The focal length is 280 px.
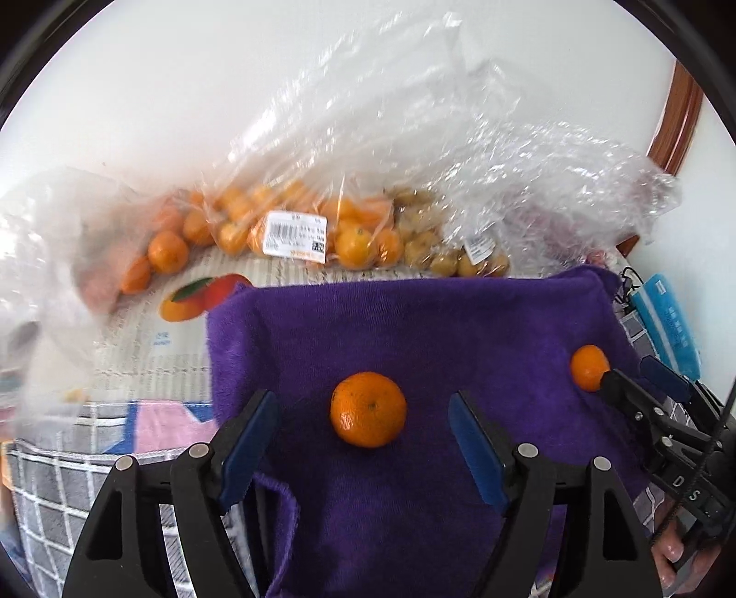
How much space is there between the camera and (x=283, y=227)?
0.213 meters

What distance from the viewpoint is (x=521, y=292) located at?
20.6 cm

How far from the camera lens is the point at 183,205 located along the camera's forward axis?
217 mm

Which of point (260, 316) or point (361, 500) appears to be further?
point (260, 316)

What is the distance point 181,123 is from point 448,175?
0.858 feet

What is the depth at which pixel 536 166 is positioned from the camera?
0.177 metres

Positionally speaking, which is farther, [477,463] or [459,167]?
[459,167]

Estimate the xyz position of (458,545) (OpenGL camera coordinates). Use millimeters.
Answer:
(55, -131, -117)

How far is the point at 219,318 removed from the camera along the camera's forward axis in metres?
0.156

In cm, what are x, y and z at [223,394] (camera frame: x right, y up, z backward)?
(-7.0, -3.8, -12.6)

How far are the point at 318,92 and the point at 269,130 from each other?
0.152ft

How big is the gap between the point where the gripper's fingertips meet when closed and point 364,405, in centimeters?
0.9

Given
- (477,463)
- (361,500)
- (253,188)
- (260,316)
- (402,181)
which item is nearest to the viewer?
(477,463)

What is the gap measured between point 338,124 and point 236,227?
0.394 ft

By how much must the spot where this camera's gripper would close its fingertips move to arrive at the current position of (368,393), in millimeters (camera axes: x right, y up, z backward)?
(3, -2, -8)

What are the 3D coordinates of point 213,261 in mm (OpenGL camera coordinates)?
(-136, 52, -228)

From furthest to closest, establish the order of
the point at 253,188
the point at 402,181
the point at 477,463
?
the point at 402,181
the point at 253,188
the point at 477,463

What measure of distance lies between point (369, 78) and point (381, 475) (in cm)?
26.4

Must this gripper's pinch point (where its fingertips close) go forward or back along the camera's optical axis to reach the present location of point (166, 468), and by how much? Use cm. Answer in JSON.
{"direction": "back", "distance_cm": 6.9}

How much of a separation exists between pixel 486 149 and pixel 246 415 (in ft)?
0.830

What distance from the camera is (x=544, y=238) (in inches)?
8.83

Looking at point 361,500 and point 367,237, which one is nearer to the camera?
point 361,500

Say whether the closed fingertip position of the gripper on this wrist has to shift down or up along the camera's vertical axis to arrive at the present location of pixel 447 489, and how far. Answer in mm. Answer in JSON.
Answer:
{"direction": "down", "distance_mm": 65}

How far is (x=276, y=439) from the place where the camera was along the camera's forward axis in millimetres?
139

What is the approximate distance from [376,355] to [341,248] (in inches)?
3.45

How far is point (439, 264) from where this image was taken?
227 millimetres

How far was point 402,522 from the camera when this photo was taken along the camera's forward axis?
12.6cm
